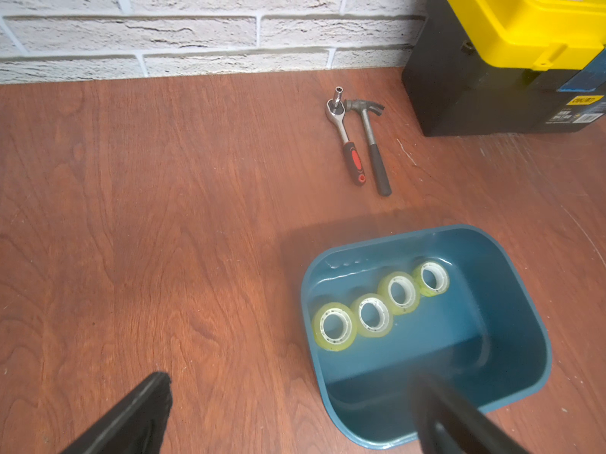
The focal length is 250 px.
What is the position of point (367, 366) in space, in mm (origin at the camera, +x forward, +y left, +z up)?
(286, -72, -147)

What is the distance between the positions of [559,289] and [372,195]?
0.936 ft

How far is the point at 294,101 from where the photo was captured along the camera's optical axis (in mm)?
426

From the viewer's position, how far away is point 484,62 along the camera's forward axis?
309mm

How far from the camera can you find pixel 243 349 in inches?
10.82

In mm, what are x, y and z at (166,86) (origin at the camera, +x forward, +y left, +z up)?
(394, 215, 205)

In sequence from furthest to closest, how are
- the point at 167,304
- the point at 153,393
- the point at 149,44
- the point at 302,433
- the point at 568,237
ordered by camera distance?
the point at 568,237 > the point at 149,44 > the point at 167,304 > the point at 302,433 > the point at 153,393

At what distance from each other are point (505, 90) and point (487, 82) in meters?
0.044

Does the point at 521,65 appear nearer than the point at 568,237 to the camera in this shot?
Yes

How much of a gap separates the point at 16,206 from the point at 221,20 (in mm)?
355

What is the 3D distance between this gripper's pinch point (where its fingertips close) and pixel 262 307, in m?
0.208

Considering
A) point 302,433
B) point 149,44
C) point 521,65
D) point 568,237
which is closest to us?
point 302,433

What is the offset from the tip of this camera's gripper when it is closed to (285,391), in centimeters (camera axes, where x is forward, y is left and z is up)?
(17.2, 1.5, -11.2)

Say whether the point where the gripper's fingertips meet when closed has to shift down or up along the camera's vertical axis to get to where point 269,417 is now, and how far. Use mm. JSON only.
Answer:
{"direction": "down", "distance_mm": 131}

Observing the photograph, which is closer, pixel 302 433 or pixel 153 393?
pixel 153 393

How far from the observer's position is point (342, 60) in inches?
19.13

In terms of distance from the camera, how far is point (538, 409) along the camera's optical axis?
301 mm

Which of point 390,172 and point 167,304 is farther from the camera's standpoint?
point 390,172

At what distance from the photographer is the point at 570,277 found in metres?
0.378

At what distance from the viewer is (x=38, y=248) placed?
0.911ft

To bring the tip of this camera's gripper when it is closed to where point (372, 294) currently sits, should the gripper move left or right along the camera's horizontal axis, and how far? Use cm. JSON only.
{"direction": "right", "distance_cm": 8.4}

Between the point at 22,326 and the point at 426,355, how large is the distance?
1.438ft

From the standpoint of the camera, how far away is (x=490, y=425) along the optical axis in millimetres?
68

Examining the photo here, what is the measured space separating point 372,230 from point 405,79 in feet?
0.963

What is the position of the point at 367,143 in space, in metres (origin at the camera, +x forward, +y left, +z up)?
(0.414, -0.102, 0.123)

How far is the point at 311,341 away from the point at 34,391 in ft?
0.884

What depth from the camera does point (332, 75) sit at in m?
0.463
